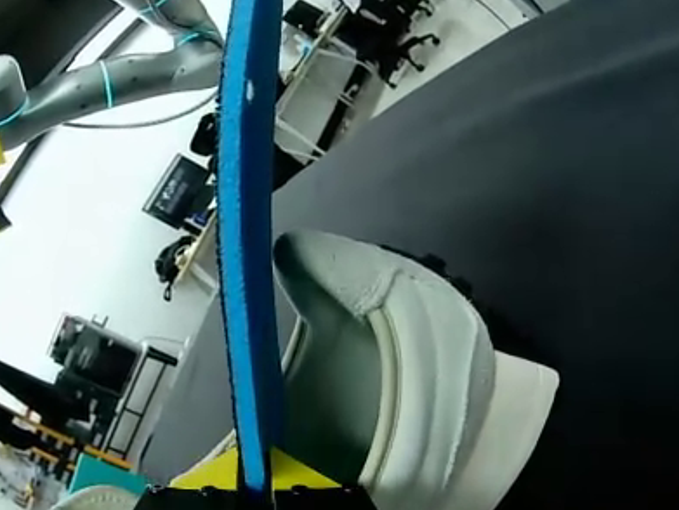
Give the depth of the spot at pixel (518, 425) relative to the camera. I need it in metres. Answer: 0.12
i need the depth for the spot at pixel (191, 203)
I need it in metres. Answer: 2.87
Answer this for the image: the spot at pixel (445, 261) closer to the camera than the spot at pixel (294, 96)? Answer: Yes.
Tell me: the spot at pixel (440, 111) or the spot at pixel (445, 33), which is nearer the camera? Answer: spot at pixel (440, 111)
